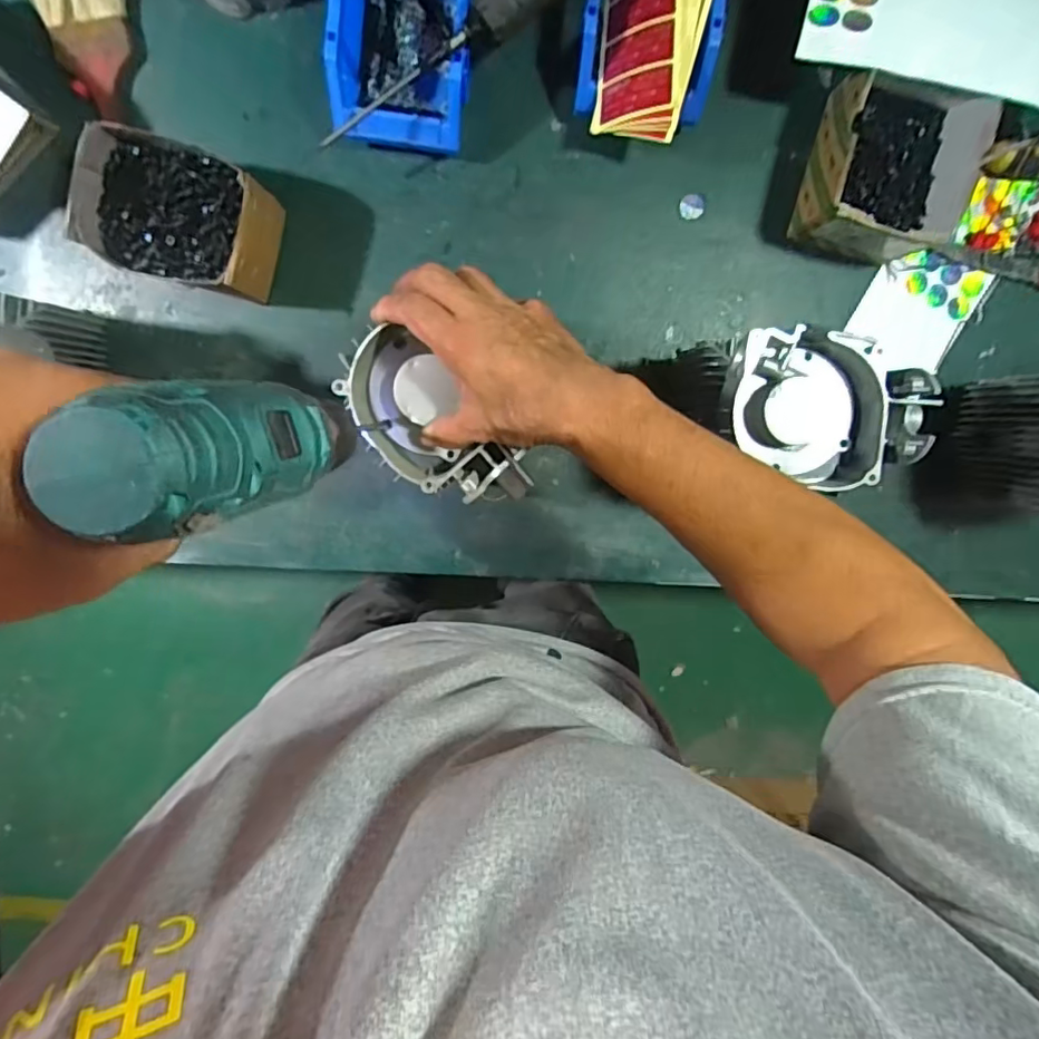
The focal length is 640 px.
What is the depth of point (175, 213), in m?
0.537
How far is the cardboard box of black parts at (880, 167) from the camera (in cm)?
57.7
